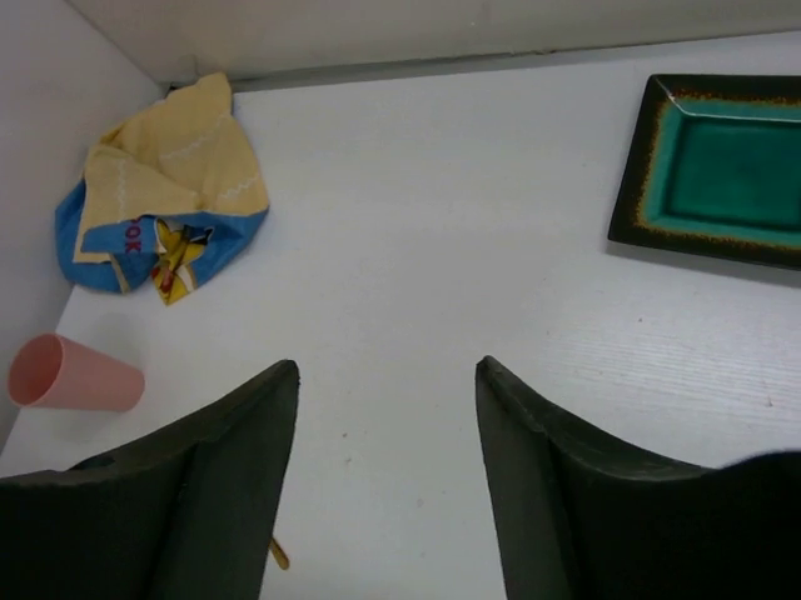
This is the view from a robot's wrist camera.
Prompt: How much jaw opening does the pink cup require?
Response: 7.6 cm

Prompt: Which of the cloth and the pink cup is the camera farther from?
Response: the cloth

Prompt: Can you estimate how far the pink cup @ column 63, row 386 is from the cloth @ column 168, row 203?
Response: 30.4 cm

